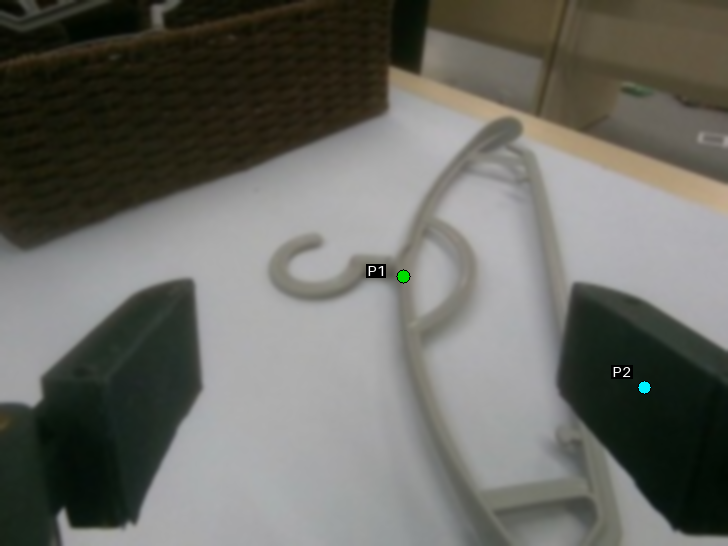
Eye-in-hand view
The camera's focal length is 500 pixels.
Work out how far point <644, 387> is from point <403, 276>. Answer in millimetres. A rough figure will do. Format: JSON {"answer_mm": 231}
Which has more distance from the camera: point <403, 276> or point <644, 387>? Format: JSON {"answer": "point <403, 276>"}
